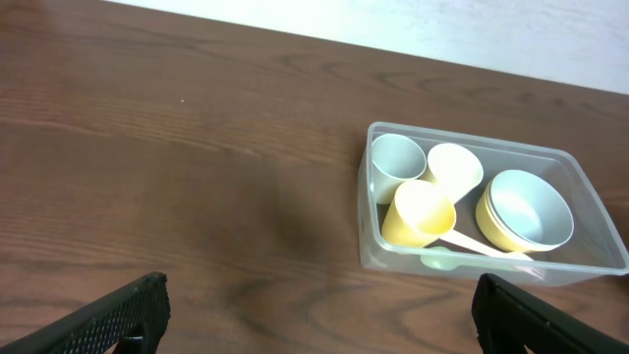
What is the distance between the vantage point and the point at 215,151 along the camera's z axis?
48.4 cm

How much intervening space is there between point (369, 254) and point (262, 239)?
138 mm

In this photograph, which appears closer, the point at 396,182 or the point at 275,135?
the point at 396,182

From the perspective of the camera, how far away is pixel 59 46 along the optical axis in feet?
1.828

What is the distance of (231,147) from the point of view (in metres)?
0.494

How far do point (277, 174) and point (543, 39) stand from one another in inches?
25.03

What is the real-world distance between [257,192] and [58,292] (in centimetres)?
24.9

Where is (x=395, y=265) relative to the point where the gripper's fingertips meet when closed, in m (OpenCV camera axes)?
(0.097, 0.074, 0.295)

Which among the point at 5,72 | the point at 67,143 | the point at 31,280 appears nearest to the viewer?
the point at 31,280

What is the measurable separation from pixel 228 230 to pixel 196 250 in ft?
0.151

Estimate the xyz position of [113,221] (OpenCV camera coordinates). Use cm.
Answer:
(-25.6, 5.6, 39.8)

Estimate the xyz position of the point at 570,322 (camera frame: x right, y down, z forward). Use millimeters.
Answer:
(52, 30, 65)

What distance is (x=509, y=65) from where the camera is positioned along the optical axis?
718 mm

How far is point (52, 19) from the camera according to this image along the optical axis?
596 millimetres

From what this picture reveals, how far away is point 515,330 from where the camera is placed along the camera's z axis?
76 mm

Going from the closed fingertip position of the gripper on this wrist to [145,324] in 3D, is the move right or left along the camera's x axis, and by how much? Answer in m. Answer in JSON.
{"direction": "left", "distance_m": 0.045}

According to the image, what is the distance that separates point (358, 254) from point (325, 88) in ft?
1.076

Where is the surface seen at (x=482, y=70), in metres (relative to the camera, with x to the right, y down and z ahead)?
(0.379, -0.245, 0.727)

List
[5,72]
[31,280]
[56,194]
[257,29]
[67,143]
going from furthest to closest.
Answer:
[257,29], [5,72], [67,143], [56,194], [31,280]

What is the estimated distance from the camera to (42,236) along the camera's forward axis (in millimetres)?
374

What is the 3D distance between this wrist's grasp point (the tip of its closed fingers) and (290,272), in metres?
0.317

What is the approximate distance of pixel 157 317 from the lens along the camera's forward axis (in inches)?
3.61

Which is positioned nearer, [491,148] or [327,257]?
[327,257]

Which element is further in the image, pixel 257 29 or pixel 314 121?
pixel 257 29

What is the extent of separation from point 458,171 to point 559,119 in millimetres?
431

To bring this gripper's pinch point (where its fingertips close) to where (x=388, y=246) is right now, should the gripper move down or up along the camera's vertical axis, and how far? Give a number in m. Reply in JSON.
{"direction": "down", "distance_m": 0.039}

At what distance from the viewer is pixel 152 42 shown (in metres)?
0.603
